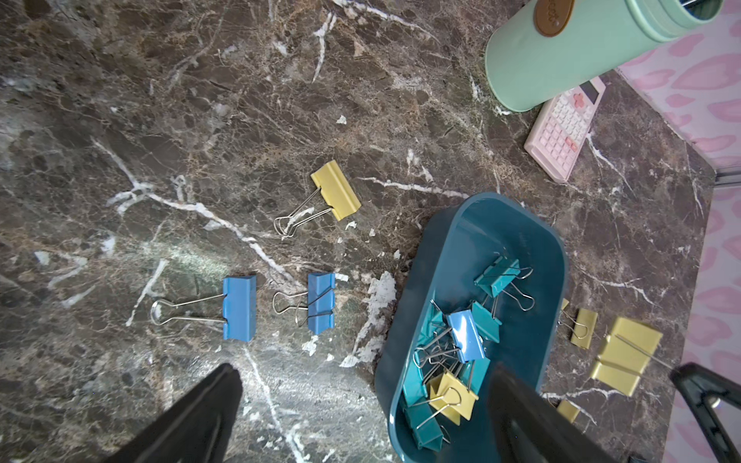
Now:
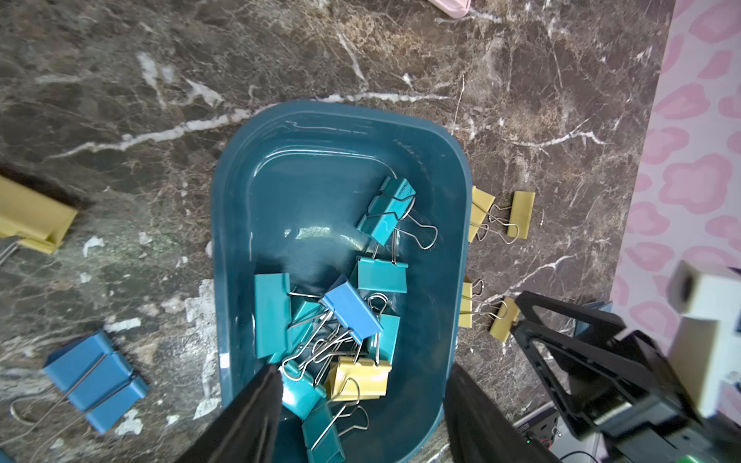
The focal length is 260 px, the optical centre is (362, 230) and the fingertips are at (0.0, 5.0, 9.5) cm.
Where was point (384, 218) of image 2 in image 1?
[501, 278]
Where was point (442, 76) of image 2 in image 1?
[543, 210]
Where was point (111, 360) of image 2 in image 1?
[330, 293]
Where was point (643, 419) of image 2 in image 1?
out of view
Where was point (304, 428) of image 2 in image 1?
[409, 413]
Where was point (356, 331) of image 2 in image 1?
[462, 351]
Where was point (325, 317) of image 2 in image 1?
[446, 330]
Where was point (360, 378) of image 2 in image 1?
[459, 391]
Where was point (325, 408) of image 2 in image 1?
[426, 404]
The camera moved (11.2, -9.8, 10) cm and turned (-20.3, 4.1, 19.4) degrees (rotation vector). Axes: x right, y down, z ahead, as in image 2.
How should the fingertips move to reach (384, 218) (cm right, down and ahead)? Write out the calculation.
Match in image 1: (501, 278)
Lens distortion: small
Corrected for the turn = (501, 278) rotated by (20.3, -4.1, -19.4) degrees = (474, 141)
Parallax in x = 474 - 384 = 90 px
Pixels from centre = 474 - 362 = 112 px
Depth = (focal length * move right - pixels from centre * move ahead) / parallax = (260 * 11.2 - 112 * 10) / 90 = (2912 - 1120) / 90 = 1792 / 90 = 19.9 cm
Right of the camera = (x - centre x) * depth / focal length = (384 - 362) * 19.9 / 260 = 1.7 cm
Down from the camera = (y - centre y) * depth / focal length = (218 - 230) * 19.9 / 260 = -0.9 cm
From the fingertips = (right, down, depth) - fingertips = (1.7, -0.9, 19.9) - (0.0, 5.0, 9.5) = (1.7, -5.9, 10.4) cm
Would closing now pinch that exact spot? no
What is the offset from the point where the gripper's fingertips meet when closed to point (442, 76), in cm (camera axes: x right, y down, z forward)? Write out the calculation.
Match in image 1: (543, 210)
Lens distortion: small
Corrected for the turn = (543, 210) rotated by (20.3, -4.1, -19.4) degrees = (505, 51)
Parallax in x = 505 - 442 = 63 px
Pixels from centre = 505 - 362 = 143 px
Depth = (focal length * move right - pixels from centre * move ahead) / parallax = (260 * 11.2 - 143 * 10) / 63 = (2912 - 1430) / 63 = 1482 / 63 = 23.5 cm
Right of the camera ~ 7.3 cm
Down from the camera ~ -13.1 cm
From the fingertips = (right, down, depth) - fingertips = (7.3, -13.1, 23.5) - (0.0, 5.0, 9.5) = (7.3, -18.1, 14.0) cm
Would closing now pinch that exact spot? no
